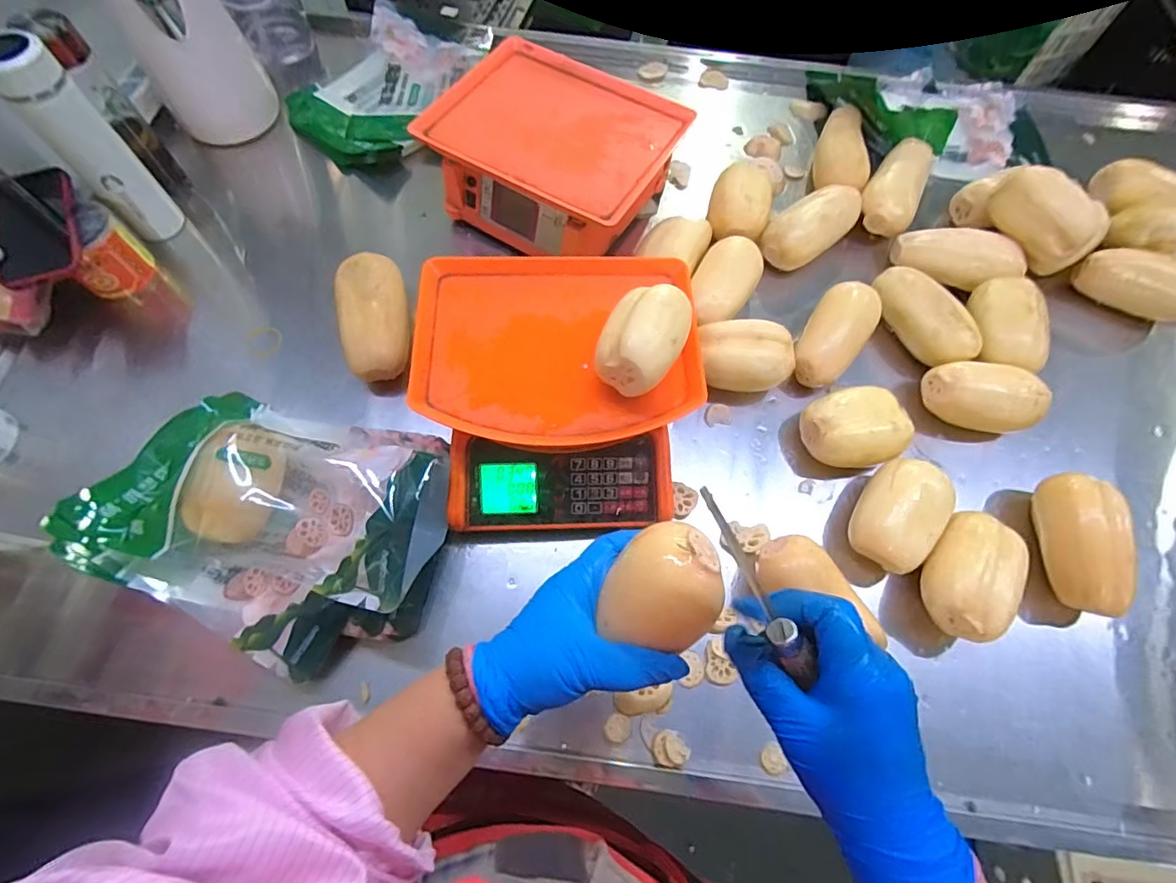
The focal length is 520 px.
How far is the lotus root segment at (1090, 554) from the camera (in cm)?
55.1
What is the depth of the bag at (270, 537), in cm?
50.0
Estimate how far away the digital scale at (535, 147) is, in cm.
71.1
